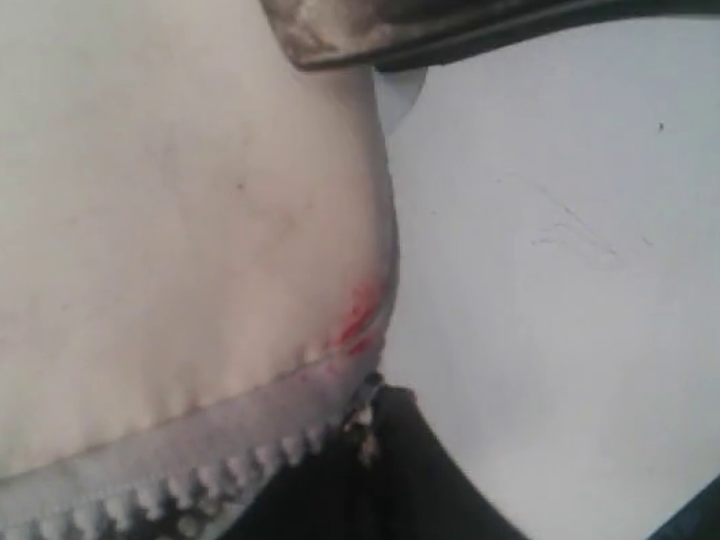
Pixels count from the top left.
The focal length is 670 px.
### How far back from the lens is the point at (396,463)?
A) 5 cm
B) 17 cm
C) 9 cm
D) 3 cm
C) 9 cm

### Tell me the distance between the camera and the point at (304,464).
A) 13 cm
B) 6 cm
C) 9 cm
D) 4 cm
C) 9 cm

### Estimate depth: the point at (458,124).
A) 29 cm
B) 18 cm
A) 29 cm

